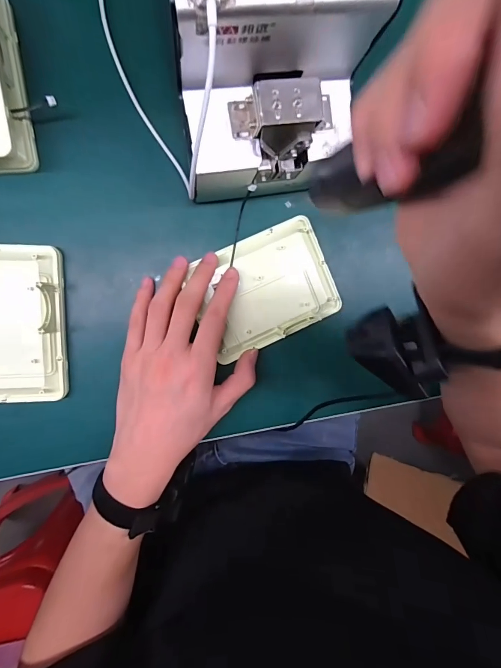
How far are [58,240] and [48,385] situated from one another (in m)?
0.127

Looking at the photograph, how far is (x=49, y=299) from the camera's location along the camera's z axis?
0.290 meters

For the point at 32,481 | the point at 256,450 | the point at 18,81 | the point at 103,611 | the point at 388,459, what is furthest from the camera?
the point at 32,481

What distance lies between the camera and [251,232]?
1.053 ft

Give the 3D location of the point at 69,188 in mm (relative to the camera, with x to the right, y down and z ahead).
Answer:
(-157, -126, 296)

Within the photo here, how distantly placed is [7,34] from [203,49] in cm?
17.1

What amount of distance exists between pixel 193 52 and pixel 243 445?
0.430 meters

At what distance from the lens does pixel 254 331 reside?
0.321m

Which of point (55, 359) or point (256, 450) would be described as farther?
point (256, 450)

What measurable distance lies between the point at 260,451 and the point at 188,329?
10.66 inches

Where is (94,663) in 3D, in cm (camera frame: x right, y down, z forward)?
(-12.9, 27.2, 28.2)

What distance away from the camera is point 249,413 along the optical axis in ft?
1.109

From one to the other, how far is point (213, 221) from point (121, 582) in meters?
0.353

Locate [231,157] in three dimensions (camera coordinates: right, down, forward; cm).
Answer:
(-1.4, -12.6, 24.4)

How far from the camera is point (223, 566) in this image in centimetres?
32.9

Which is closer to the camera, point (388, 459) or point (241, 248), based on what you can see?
point (241, 248)

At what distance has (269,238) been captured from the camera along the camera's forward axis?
31.8 centimetres

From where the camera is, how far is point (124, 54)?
0.945 feet

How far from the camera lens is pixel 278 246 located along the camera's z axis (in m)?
0.316

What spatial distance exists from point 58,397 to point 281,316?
8.43 inches

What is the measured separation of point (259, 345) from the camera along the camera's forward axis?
0.327 m

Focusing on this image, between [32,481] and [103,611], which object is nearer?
[103,611]

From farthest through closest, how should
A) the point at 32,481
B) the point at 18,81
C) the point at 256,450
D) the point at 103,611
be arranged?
1. the point at 32,481
2. the point at 256,450
3. the point at 103,611
4. the point at 18,81
